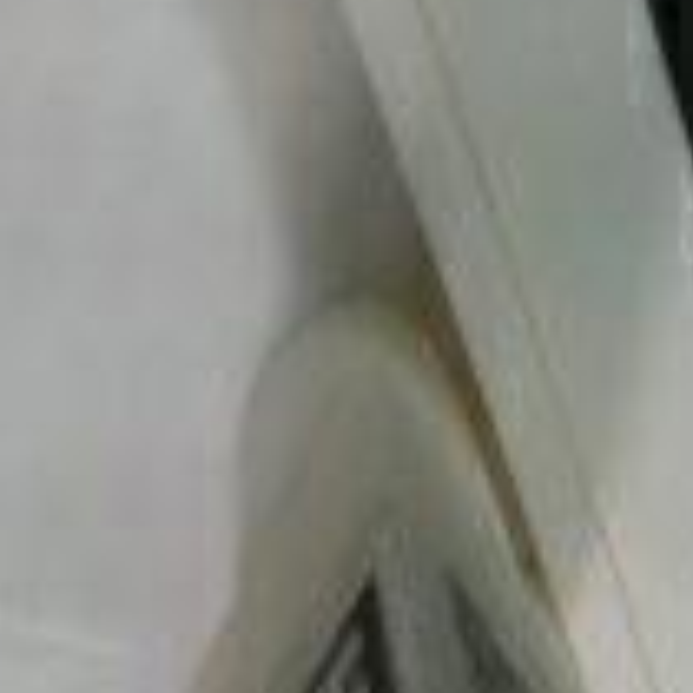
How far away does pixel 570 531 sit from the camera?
0.115 metres

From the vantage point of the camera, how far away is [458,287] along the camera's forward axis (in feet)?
0.358

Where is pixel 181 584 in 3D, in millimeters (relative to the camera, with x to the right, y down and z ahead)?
(-21, 17, 138)

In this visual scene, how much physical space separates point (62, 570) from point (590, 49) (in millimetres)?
76

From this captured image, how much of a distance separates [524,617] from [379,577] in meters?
0.022

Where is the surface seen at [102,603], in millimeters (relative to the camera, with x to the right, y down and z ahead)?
(-31, 19, 137)

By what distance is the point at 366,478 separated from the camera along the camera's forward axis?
0.340 feet

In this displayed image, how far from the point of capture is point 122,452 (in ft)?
0.440

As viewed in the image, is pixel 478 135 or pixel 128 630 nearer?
pixel 478 135

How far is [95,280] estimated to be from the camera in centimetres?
13.0

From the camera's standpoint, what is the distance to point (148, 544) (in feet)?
0.448

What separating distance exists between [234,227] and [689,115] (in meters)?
0.061

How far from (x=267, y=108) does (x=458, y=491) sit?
3.9cm

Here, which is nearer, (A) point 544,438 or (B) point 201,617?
(A) point 544,438

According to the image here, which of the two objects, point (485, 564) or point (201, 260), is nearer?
point (485, 564)

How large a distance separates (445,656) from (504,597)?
0.024 meters

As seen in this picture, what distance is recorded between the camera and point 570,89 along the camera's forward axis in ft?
0.350

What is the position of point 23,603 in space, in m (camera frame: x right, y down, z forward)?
(-0.041, 0.018, 0.136)

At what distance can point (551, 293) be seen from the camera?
110 millimetres

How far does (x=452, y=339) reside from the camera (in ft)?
0.440

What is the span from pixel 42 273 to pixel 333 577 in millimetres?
51
